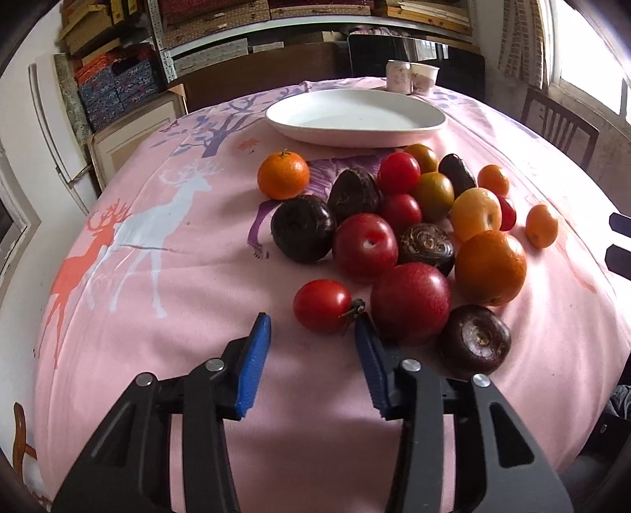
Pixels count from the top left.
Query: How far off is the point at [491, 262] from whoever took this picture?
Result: about 99 millimeters
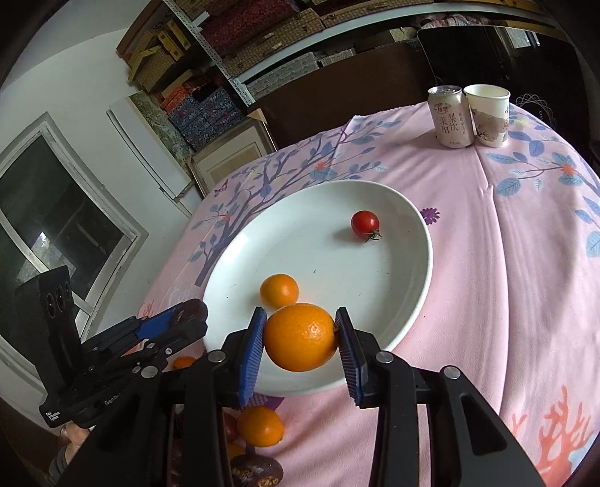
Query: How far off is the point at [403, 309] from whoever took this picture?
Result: about 155 millimeters
